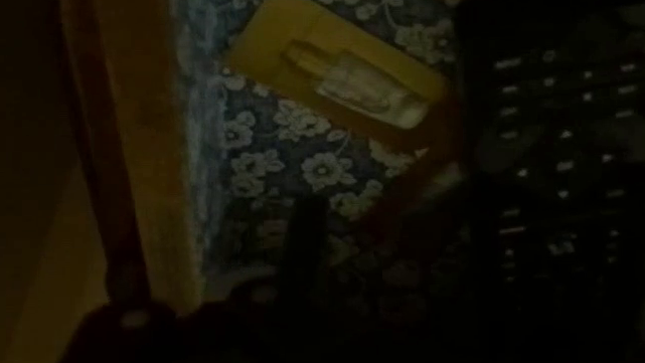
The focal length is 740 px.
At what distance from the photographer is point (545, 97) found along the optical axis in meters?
0.186

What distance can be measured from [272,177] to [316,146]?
20mm

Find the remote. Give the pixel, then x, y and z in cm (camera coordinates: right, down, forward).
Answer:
[563,152], at (6.7, -0.8, 19.9)

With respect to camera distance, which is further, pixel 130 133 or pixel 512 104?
pixel 512 104

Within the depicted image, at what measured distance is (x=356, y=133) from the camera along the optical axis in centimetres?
22.4

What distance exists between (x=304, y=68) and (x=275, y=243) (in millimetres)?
78

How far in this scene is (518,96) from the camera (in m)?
0.185

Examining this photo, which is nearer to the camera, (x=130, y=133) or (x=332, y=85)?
(x=130, y=133)

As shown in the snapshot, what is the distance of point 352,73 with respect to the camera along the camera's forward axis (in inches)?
8.15

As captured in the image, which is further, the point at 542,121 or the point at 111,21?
the point at 542,121

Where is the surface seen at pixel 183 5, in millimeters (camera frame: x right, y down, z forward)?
(-28, -36, 152)

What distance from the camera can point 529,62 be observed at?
0.179 metres

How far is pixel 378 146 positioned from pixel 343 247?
49mm

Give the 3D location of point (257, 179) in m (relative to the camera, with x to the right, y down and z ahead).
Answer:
(-0.021, -0.001, 0.239)

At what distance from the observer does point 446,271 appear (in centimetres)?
27.2

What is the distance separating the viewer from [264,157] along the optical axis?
0.233m

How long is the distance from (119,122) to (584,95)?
0.373 ft

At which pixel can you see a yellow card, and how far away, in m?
(282, 33), 0.199 m

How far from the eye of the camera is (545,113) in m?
0.189
